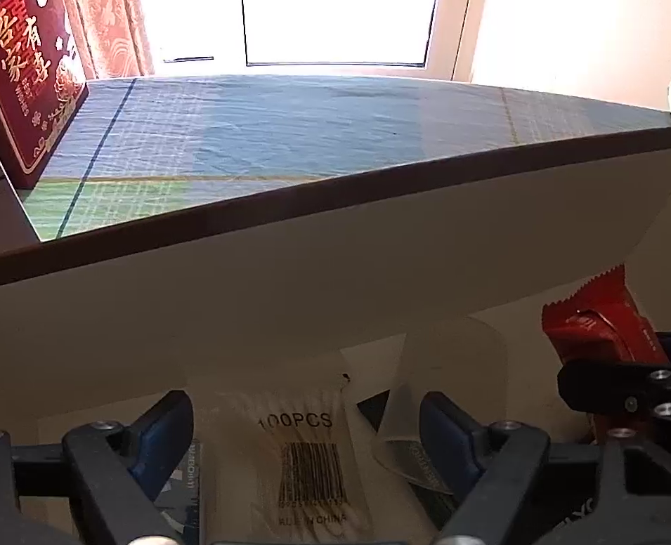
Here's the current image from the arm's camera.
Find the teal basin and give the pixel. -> No teal basin visible.
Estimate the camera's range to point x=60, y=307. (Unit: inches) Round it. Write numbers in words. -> Six inches.
